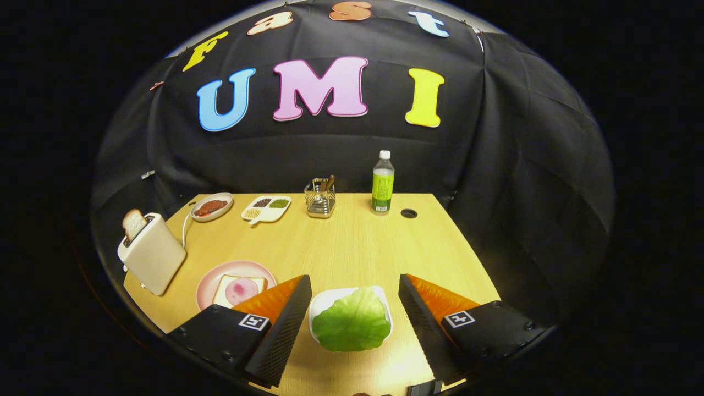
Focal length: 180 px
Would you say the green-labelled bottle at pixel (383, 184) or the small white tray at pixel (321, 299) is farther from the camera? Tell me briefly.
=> The more distant is the green-labelled bottle.
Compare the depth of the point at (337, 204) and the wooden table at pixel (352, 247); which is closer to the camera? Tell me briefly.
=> The closer one is the wooden table at pixel (352, 247).
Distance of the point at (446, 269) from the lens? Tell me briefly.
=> Approximately 0.35 metres.
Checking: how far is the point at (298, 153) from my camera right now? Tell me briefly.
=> Close to 0.69 metres.
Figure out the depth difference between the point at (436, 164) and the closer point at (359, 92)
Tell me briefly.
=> 0.20 metres more distance.
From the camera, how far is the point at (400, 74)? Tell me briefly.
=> Its depth is about 0.52 metres.
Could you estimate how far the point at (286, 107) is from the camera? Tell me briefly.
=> I'd estimate 0.57 metres.
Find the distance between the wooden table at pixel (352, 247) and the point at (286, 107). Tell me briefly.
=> Around 0.63 metres, point to point.
